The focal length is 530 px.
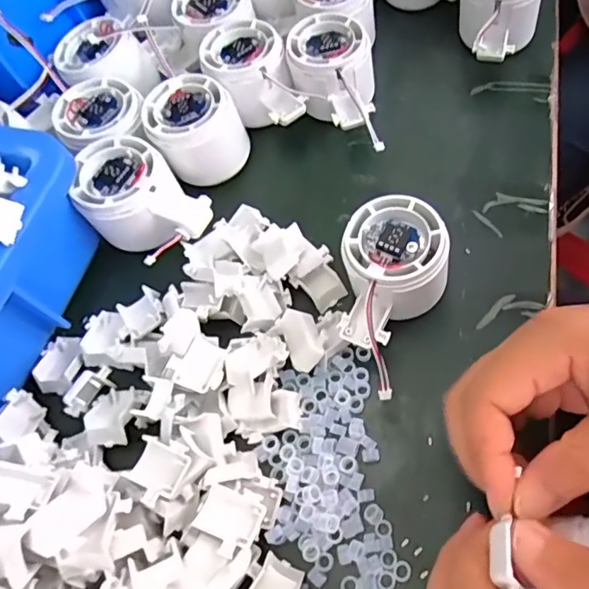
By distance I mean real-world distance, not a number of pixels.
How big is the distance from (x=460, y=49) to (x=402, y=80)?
0.057 m

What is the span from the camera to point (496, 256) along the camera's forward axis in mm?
318

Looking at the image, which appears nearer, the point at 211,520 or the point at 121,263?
the point at 211,520

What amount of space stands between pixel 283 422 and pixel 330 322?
6.4 cm

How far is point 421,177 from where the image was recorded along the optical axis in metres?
0.361

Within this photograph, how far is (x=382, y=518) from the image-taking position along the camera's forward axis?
263 mm

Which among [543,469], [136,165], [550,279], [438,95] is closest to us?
[543,469]

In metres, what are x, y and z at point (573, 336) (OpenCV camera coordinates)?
(0.110, 0.017, 0.193)

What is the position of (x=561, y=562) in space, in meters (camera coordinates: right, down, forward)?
(0.092, 0.093, 0.171)

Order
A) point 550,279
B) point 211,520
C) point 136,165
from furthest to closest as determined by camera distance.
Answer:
point 136,165 > point 550,279 > point 211,520

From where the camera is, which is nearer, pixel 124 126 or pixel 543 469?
pixel 543 469

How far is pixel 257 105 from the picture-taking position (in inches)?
15.08

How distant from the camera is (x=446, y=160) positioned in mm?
363

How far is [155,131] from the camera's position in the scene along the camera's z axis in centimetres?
35.9

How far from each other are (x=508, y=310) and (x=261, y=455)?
0.164 metres

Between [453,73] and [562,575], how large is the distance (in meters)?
0.356

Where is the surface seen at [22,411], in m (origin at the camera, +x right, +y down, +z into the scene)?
(-0.149, 0.066, 0.331)

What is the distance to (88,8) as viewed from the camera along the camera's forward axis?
451 millimetres

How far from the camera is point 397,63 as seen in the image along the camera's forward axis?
0.410 meters

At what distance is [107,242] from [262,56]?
161 millimetres

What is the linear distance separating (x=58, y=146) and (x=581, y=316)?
28.6cm

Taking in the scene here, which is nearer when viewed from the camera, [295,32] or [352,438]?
[352,438]

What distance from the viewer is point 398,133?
376 mm
